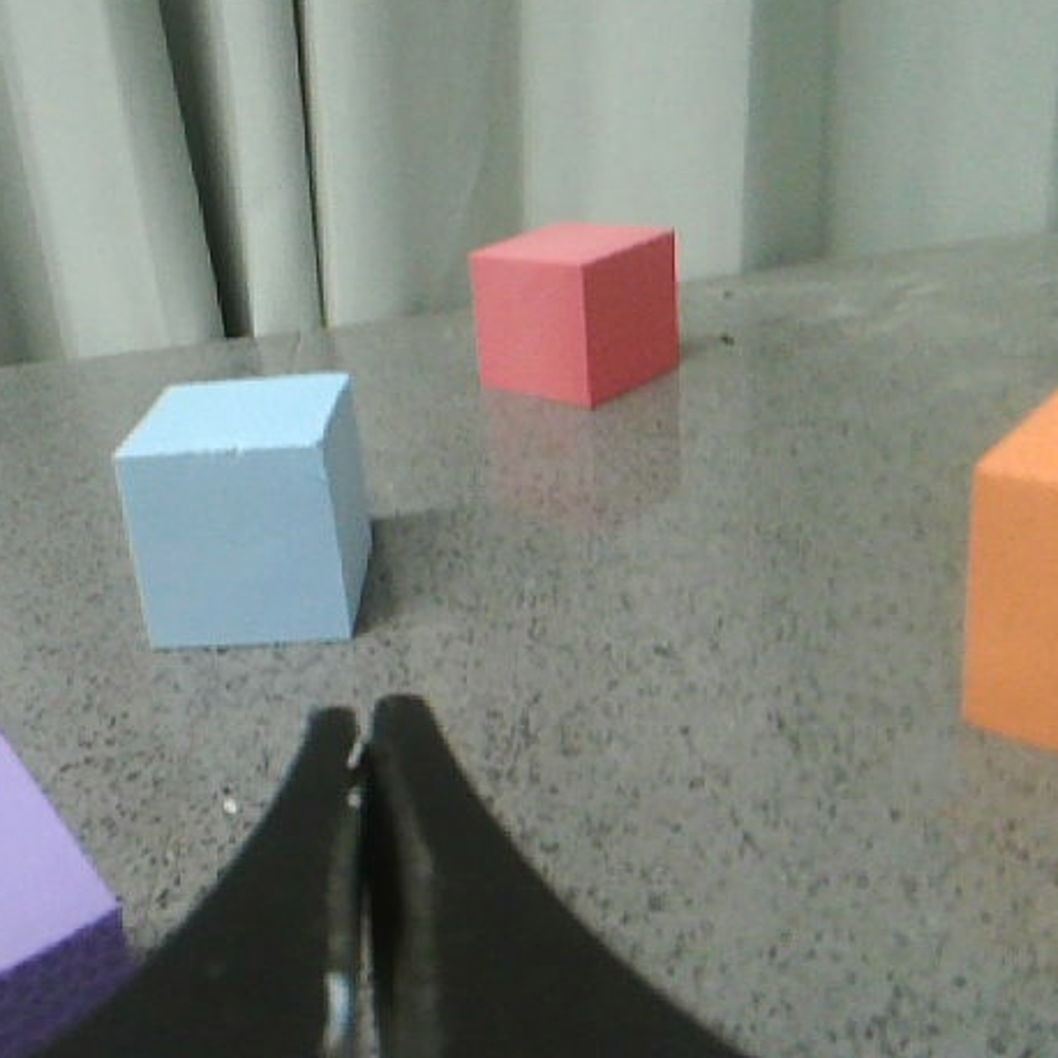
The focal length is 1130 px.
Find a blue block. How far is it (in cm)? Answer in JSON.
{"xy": [239, 470], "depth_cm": 30.7}
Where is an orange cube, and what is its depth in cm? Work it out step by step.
Pixel: (1038, 613)
Opposite edges: (1038, 410), (1038, 744)
Apparent span = 744 - 410 = 334 px
Actual span ≈ 7.2 cm
Distance from the camera = focal length × actual span / apparent span = 1130 × 7.2 / 334 = 24.4 cm
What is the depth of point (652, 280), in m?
0.468
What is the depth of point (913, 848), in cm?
22.5
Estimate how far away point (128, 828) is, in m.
0.262
